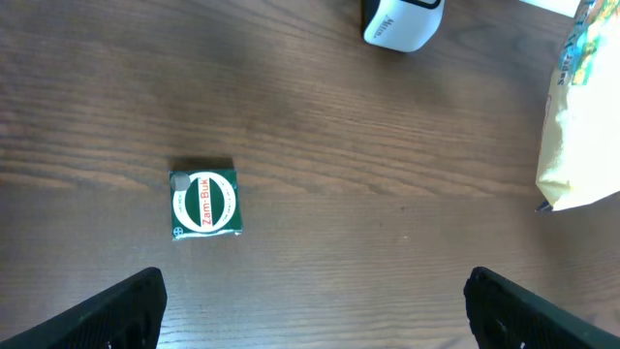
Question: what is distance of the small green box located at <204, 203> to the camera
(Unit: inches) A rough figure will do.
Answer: 12 inches

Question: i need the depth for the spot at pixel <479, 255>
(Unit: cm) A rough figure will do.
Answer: 43 centimeters

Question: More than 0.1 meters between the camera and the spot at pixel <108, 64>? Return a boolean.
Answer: true

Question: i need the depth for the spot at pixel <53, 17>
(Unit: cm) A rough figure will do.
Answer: 30 centimeters

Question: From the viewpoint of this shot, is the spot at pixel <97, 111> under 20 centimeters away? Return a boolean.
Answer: false

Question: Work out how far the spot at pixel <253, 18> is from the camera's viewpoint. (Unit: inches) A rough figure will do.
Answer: 14 inches

